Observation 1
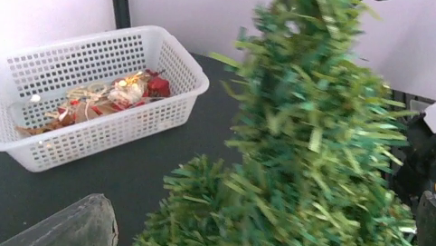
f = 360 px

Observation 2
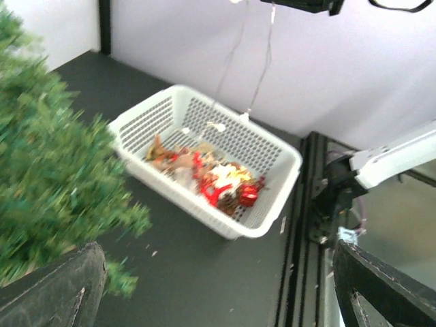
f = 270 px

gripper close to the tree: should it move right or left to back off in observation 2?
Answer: Right
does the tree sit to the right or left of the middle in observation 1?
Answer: Right
